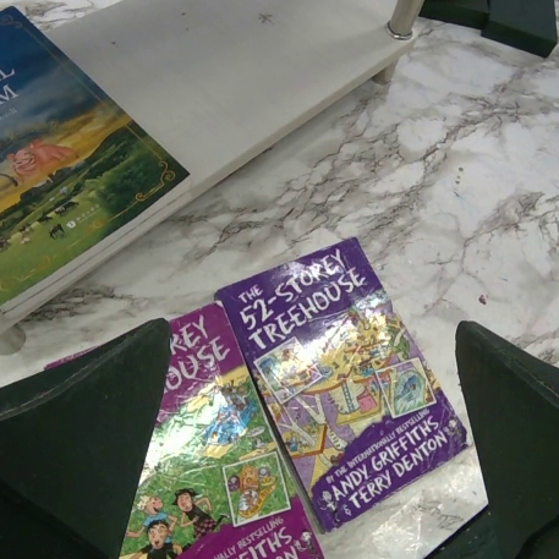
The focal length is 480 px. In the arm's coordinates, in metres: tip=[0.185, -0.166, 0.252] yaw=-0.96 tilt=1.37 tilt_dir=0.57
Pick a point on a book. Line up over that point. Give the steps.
Book: pixel (367, 421)
Going straight down, the gripper lands at: (260, 438)
Offset right in the image ≈ 0.080 m
Offset up in the image ≈ 0.017 m
Image right, in the arm's axes = (cos(yaw), sin(yaw)) = (cos(-0.96), sin(-0.96)) = (0.574, -0.819)
Image up, in the arm's axes = (-sin(yaw), cos(yaw)) = (0.819, 0.574)
Move = offset right * image right + offset up * image up = 0.080 * (0.574, -0.819) + 0.017 * (0.819, 0.574) = (0.060, -0.056) m
New position = tip + move = (0.185, -0.166) + (0.060, -0.056) = (0.245, -0.222) m
Distance to move = sqrt(0.060^2 + (-0.056)^2) = 0.082 m
Lined up already (within 0.02 m)? 0.082 >= 0.02, so no
